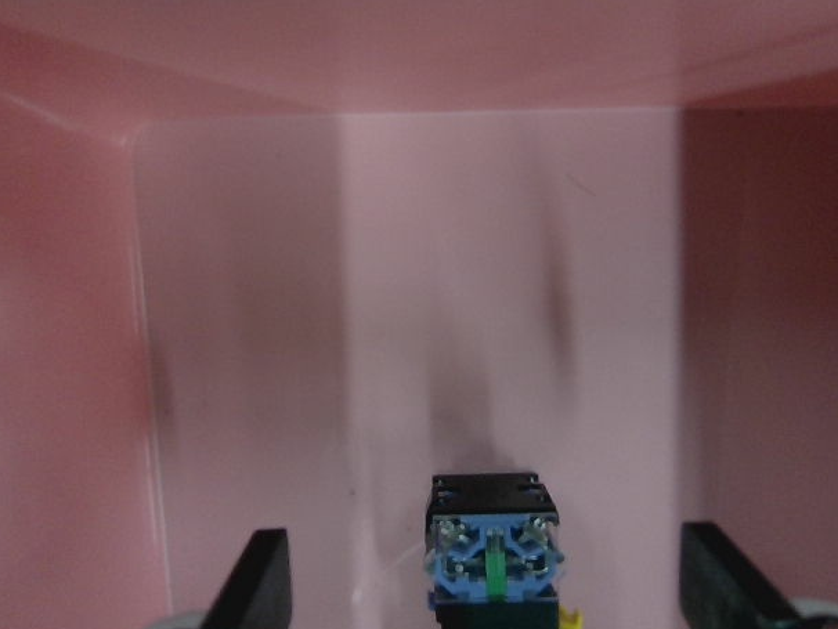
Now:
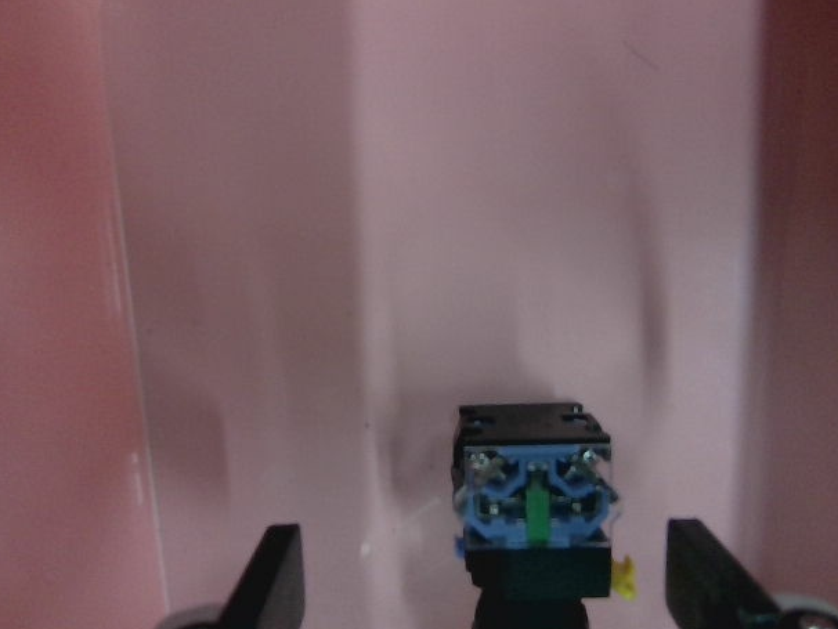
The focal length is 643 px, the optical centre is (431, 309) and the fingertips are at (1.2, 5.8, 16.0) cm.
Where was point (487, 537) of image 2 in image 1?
[453, 593]
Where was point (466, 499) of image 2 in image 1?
[435, 560]
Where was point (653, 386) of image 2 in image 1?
[595, 460]
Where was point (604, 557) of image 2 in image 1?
[553, 610]
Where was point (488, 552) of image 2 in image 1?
[455, 605]
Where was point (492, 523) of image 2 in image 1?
[458, 580]
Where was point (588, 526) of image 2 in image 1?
[539, 583]
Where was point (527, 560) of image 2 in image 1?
[487, 613]
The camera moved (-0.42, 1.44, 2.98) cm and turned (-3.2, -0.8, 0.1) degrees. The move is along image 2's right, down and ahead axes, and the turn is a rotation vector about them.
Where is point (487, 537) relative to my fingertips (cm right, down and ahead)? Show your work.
Match in image 1: (453, 593)
Lens distortion: small
Corrected for the turn = (453, 593) rotated by (3.2, 0.8, -0.1) degrees = (462, 551)
Parallax in x = 462 − 487 = -25 px
Pixels from centre = 462 − 431 = 31 px
Depth = (focal length × move right − pixels from centre × move ahead) ÷ parallax = (643 × (-0.42) − 31 × 2.98) ÷ (-25) = (-270.06 − 92.38) ÷ (-25) = -362.44 ÷ (-25) = 14.5 cm
Right of the camera = (x − centre x) × depth ÷ focal length = (487 − 431) × 14.5 ÷ 643 = 1.3 cm
Down from the camera = (y − centre y) × depth ÷ focal length = (537 − 309) × 14.5 ÷ 643 = 5.1 cm
From the fingertips = (right, down, depth) − fingertips = (1.3, 5.1, 14.5) − (1.2, 5.8, 16.0) = (0.1, -0.7, -1.5) cm
Would closing now pinch that exact spot? yes
